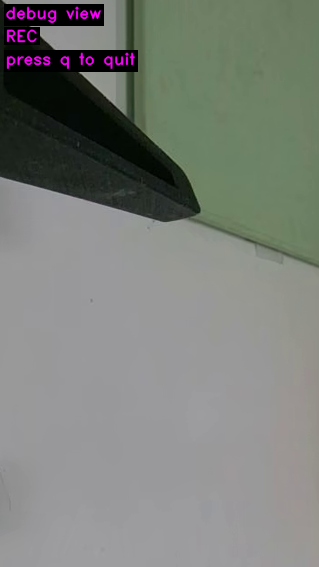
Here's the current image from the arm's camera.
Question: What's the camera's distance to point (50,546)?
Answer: about 0.210 metres

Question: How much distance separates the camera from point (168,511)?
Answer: about 0.261 metres

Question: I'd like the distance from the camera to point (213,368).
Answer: about 0.303 metres

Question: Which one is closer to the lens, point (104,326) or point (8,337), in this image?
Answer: point (8,337)

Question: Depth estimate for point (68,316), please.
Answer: about 0.236 metres

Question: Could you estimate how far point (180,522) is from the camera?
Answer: about 0.266 metres

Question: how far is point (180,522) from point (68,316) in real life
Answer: about 0.115 metres

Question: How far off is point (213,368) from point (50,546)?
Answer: about 0.129 metres

